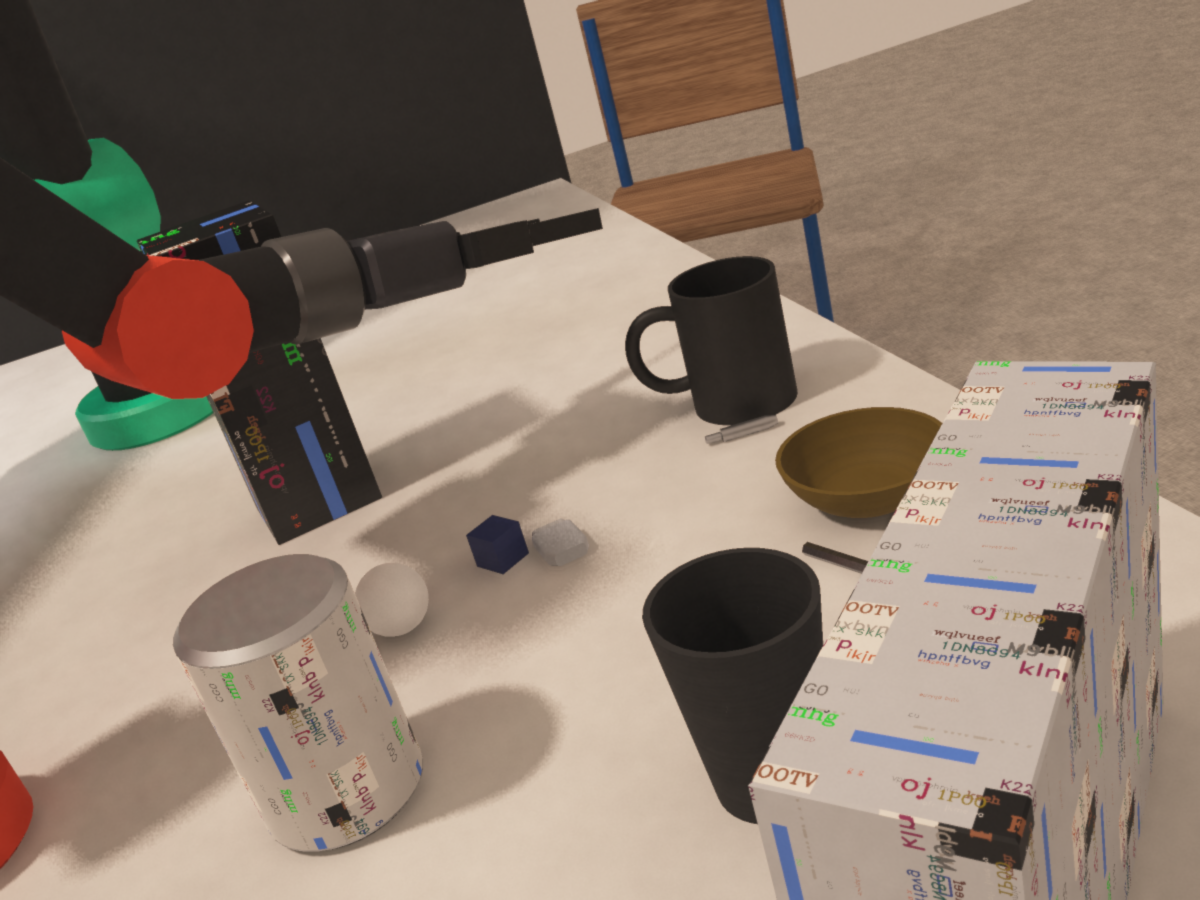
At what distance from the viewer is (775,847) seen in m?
0.262

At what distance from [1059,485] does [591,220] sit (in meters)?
0.455

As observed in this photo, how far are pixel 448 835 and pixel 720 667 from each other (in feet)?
0.527

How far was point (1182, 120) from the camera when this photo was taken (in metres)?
3.420

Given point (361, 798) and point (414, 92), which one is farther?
point (414, 92)

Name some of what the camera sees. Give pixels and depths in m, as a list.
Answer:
- cube [497, 544]: 0.641 m
- ball [392, 599]: 0.595 m

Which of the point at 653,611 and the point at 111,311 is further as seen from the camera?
the point at 111,311

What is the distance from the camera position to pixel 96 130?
1261mm

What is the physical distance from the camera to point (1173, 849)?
0.387 meters

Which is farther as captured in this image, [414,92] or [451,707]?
[414,92]

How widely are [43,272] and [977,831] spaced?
0.479m

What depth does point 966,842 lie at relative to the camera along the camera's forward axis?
0.757 ft

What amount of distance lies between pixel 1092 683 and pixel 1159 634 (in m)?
0.151

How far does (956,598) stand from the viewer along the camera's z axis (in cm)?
29.3

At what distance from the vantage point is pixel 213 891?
1.581 feet

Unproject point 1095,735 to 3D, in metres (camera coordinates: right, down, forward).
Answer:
(0.132, 0.076, 0.301)

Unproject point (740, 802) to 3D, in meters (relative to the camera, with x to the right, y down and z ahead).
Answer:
(0.054, 0.136, 0.437)

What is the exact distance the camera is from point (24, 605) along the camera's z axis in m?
0.762
